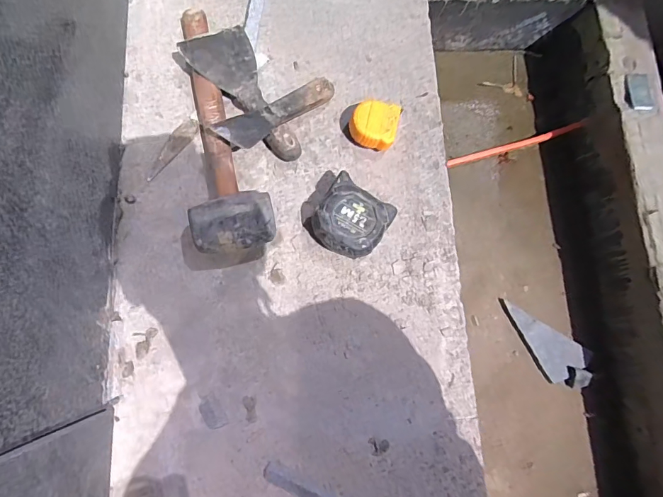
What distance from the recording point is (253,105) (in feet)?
1.649

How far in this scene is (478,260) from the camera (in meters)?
1.297

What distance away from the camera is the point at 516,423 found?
121.5 cm

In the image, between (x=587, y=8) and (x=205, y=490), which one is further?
(x=587, y=8)

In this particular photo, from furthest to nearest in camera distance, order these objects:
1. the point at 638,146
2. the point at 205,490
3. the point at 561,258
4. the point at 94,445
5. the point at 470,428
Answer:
the point at 561,258
the point at 638,146
the point at 470,428
the point at 205,490
the point at 94,445

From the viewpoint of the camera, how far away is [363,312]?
19.45 inches

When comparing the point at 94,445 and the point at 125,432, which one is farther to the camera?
the point at 125,432

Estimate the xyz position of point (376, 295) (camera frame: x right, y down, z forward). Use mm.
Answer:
(52, 57, 499)

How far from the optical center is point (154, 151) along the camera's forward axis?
504 mm

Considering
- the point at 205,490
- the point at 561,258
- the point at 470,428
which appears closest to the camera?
the point at 205,490

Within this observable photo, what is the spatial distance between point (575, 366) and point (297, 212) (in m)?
1.112

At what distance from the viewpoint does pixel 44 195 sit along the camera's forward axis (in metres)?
0.327

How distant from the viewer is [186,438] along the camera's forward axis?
44.3 centimetres

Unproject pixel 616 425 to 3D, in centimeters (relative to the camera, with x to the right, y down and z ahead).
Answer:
(76.5, 48.2, 119.2)

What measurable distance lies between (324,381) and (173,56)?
18.55 inches

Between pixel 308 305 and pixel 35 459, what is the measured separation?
29.7 centimetres

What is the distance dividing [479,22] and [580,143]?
49.3 cm

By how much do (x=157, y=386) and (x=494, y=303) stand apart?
1080 millimetres

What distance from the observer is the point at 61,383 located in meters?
0.343

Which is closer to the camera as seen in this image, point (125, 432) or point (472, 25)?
point (125, 432)

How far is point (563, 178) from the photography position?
135.2cm

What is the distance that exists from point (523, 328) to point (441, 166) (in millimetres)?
913

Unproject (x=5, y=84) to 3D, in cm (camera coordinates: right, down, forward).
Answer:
(-24.6, -12.4, 28.0)
